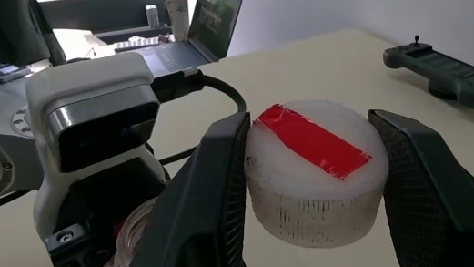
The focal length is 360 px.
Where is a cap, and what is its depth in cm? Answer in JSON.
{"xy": [317, 172], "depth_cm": 8.2}
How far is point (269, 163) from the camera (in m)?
0.087
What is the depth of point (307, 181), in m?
0.081
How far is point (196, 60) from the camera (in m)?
1.060
